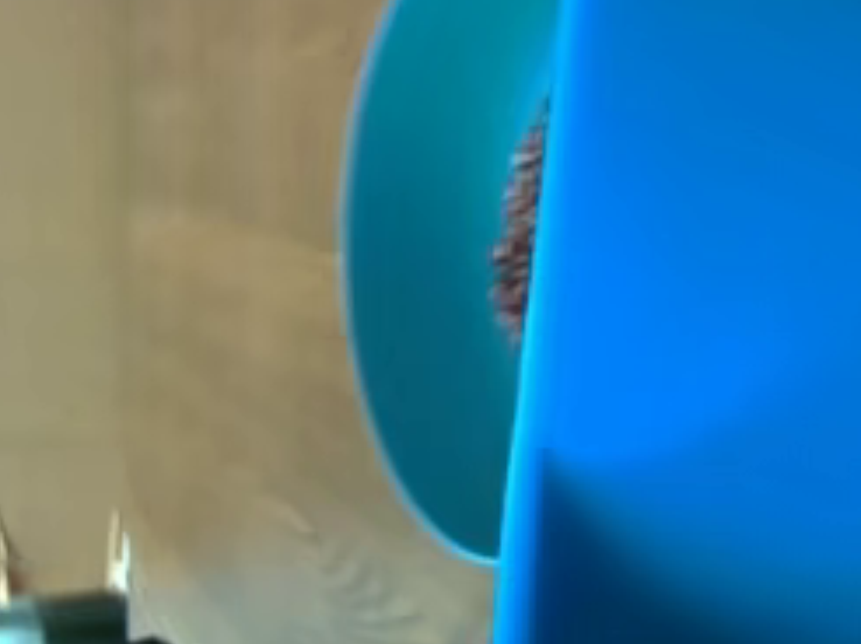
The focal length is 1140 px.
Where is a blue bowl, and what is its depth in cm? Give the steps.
Pixel: (456, 75)
Edges: (343, 210), (500, 228)
Span in the image = sqrt((500 - 343)^2 + (228 - 210)^2) = 158 px
Physical span ≈ 5.1 cm
Depth = focal length * physical span / span in the image = 1140 * 5.1 / 158 = 36.8 cm
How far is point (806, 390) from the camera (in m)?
0.097
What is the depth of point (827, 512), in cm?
9.8
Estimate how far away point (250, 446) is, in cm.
76.0
